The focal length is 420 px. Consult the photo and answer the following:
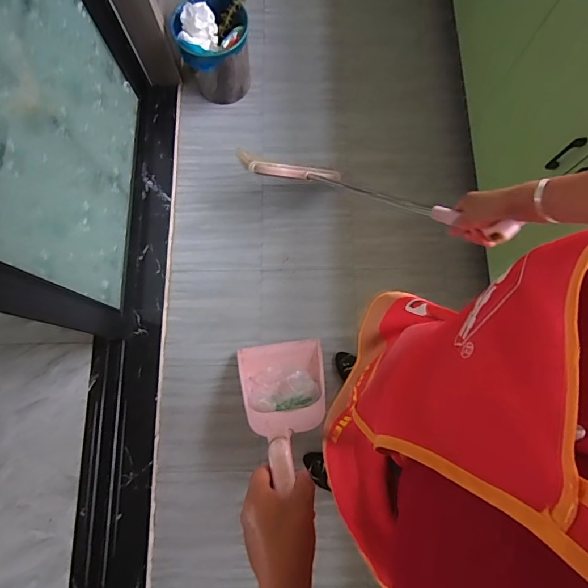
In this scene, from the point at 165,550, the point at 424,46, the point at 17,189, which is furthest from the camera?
the point at 424,46

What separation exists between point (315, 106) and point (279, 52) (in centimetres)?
27.1

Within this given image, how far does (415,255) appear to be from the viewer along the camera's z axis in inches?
56.25

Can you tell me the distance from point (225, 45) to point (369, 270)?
0.862 m

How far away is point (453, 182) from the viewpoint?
1.514 metres

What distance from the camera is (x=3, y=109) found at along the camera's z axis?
30.06 inches

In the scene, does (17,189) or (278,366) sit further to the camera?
(278,366)

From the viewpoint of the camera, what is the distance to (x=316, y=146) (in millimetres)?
1516

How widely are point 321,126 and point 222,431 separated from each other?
112.6 cm

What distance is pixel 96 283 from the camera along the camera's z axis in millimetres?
1122

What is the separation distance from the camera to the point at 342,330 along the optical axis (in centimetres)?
134.7

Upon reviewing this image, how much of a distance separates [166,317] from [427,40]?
5.169 ft

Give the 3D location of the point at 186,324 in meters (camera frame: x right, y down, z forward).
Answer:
(-0.347, 0.095, 1.367)

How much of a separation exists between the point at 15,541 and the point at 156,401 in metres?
0.538

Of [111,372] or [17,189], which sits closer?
[17,189]

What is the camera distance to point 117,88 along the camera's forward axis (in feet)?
4.105

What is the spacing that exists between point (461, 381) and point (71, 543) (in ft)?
4.553

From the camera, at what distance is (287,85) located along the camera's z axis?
1.568 meters

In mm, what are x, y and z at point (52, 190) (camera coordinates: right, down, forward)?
(-531, -230, 921)

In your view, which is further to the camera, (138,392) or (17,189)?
(138,392)

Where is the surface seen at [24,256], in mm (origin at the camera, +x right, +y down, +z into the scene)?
(-525, -75, 820)

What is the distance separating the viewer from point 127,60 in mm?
1375

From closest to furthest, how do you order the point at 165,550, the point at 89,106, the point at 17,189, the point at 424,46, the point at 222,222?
the point at 17,189 → the point at 89,106 → the point at 165,550 → the point at 222,222 → the point at 424,46
